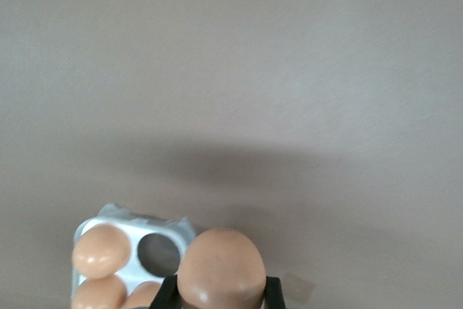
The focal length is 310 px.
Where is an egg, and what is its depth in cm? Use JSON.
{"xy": [102, 250], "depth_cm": 24.5}
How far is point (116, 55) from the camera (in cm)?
27.1
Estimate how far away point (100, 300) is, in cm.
24.6
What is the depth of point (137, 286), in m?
0.268
